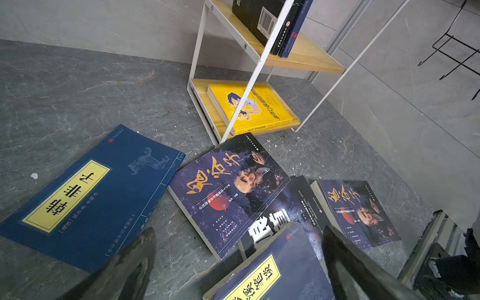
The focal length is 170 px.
Work out how far the navy book at (89, 213) is from the dark book at (227, 186).
Approx. 19.6 centimetres
width of the dark book at (227, 186)?
Approx. 14.4 centimetres
At what distance from the camera does the yellow book at (264, 114) appear?
Approx. 44.3 centimetres
Tell me the distance from the camera to the navy book at (89, 213).
Approx. 22.3 centimetres
